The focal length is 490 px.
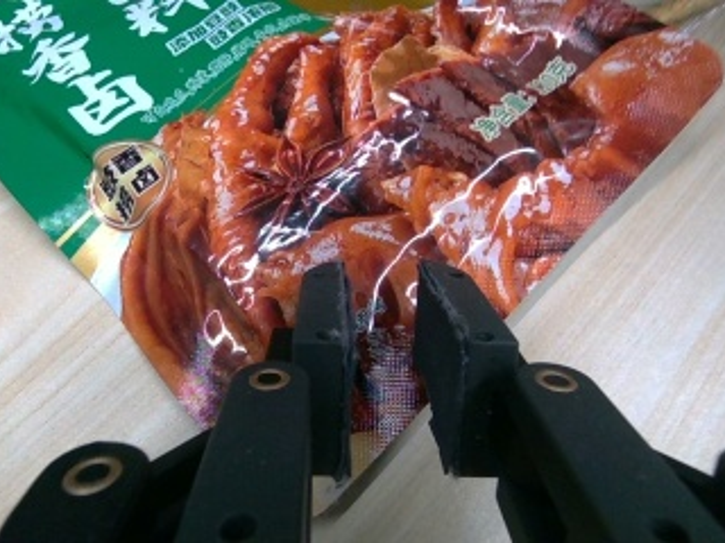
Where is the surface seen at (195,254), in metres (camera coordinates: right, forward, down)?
(-0.040, 0.117, -0.004)

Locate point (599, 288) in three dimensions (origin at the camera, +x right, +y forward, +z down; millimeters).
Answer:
(60, 127, 4)

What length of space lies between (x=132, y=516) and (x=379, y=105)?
0.111 metres

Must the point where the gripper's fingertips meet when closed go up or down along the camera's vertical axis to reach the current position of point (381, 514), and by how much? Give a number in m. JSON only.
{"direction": "down", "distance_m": 0.044}

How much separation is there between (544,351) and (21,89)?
0.166 m

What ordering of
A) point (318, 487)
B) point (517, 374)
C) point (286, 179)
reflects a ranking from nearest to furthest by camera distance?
point (517, 374) < point (318, 487) < point (286, 179)

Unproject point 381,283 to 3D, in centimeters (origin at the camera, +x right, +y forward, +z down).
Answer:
(0.4, 10.9, 0.3)

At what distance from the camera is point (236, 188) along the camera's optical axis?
12.3 cm

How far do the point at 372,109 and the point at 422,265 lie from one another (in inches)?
2.20

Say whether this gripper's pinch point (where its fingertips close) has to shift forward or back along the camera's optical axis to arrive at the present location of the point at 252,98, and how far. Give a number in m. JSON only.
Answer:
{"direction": "forward", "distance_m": 0.022}

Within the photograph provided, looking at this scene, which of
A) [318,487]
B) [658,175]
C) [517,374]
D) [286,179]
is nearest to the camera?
[517,374]

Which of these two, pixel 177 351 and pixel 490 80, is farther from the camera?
pixel 490 80

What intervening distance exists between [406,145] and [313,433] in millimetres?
80

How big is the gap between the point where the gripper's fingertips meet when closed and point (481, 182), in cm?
4.0

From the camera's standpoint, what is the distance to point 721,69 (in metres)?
0.134

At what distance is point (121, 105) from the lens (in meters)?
0.136

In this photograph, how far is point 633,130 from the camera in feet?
0.438

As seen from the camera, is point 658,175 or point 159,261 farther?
point 658,175

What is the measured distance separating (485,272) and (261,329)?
0.177 ft

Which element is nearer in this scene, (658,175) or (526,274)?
(526,274)

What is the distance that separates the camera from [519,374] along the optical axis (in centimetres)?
7.0

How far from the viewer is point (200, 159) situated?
12.7 centimetres

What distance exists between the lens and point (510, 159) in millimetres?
127

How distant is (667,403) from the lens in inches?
4.49

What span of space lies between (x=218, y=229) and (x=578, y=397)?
0.087 metres

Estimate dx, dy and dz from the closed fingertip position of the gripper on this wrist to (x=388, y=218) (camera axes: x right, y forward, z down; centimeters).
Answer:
(0.1, 0.6, -1.9)

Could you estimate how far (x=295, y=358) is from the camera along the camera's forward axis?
0.072m
